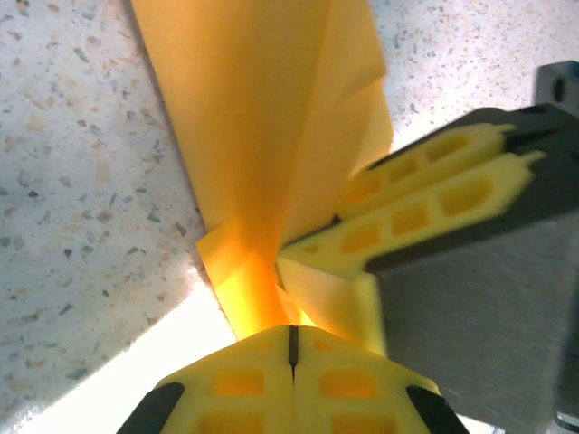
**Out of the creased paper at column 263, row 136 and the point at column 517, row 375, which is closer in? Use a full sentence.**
Comparing how far the creased paper at column 263, row 136 and the point at column 517, row 375 are from the camera, the nearer is the point at column 517, row 375.

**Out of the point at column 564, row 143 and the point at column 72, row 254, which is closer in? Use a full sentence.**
Comparing how far the point at column 564, row 143 and the point at column 72, row 254 are from the camera, the nearer is the point at column 564, row 143.

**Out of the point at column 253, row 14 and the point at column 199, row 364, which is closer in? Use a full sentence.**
Comparing how far the point at column 253, row 14 and the point at column 199, row 364 are from the camera, the nearer is the point at column 199, row 364.

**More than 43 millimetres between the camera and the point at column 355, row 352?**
yes

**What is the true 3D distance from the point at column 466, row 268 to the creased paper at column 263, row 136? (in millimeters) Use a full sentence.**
The point at column 466, row 268 and the creased paper at column 263, row 136 sit about 78 millimetres from each other.

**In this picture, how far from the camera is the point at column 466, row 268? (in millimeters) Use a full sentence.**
The camera is separated from the point at column 466, row 268 by 60 millimetres.

